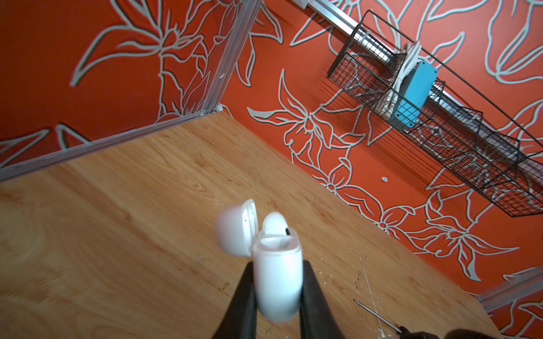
> Estimate where the lid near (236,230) is relative to the camera in 3D, returning x, y, z in inches with axes x right, y down, z forward.
(-0.7, 1.1, 3.2)
